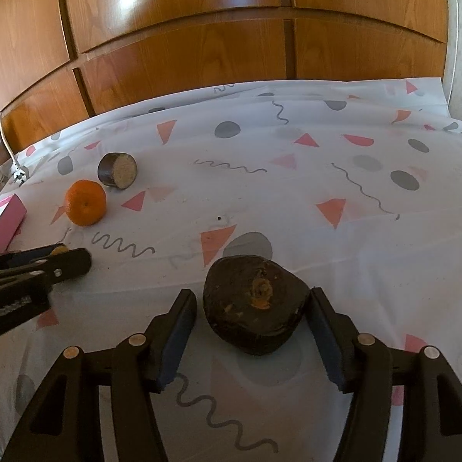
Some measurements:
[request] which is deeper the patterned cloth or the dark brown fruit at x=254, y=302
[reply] patterned cloth
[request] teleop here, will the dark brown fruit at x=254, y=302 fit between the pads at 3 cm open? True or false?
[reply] False
